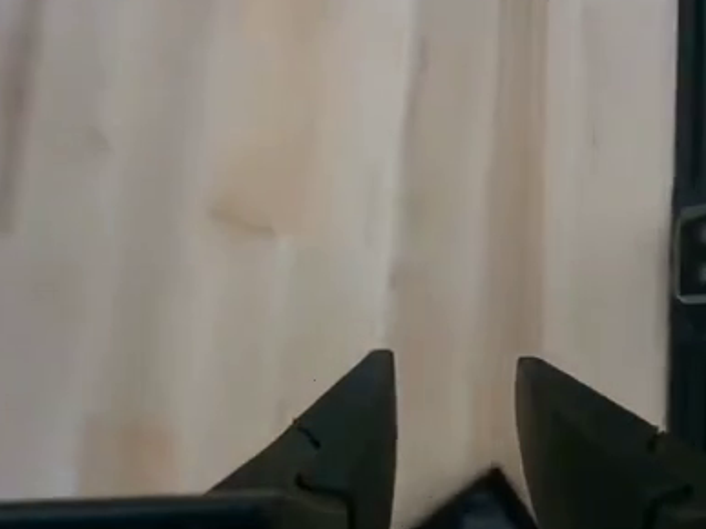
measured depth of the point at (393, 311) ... 29.3 centimetres
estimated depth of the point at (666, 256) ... 30.0 centimetres
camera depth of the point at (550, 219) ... 30.1 centimetres
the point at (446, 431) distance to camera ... 28.8 centimetres
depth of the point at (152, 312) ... 29.0 centimetres
